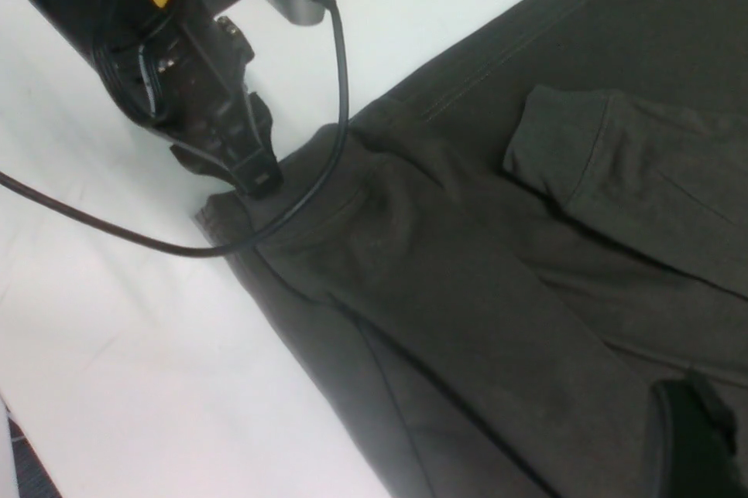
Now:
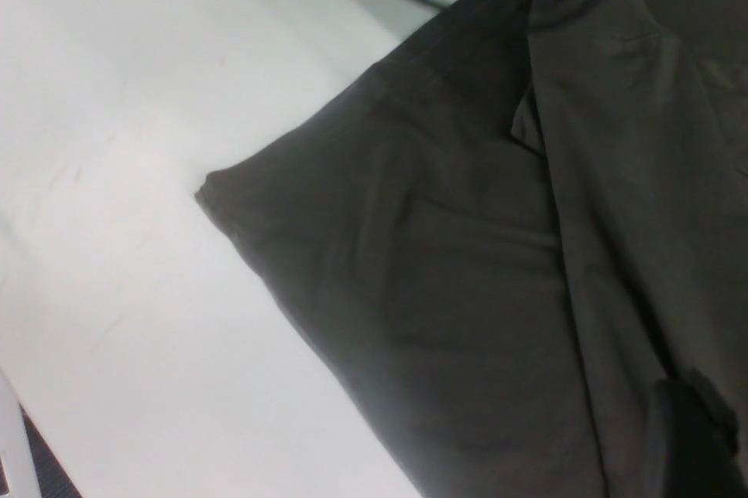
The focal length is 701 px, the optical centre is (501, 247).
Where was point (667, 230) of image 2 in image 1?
[648, 266]
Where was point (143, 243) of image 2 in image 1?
[142, 263]
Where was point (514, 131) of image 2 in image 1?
[506, 165]
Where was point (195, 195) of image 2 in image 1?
[195, 216]
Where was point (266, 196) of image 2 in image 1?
[264, 221]
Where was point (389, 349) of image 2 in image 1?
[378, 373]
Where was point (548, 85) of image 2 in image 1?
[538, 126]
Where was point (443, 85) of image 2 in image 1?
[438, 122]
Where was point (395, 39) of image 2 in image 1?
[393, 77]
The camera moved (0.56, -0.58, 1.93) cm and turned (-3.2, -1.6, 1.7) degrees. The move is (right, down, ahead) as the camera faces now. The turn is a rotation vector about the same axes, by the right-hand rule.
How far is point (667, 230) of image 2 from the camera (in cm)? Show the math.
In image 1: (648, 266)
Lens distortion: small
Corrected for the turn = (648, 266) rotated by (3.2, 1.6, -1.7) degrees = (669, 222)
Disparity in y = 222 − 230 = -8 px, too small to triangulate
Depth ≈ 42.4 cm
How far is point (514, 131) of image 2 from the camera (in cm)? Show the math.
In image 1: (506, 165)
Lens distortion: small
Corrected for the turn = (506, 165) rotated by (3.2, 1.6, -1.7) degrees = (523, 125)
Disparity in x = 523 − 514 = 9 px, too small to triangulate
Depth ≈ 45.0 cm
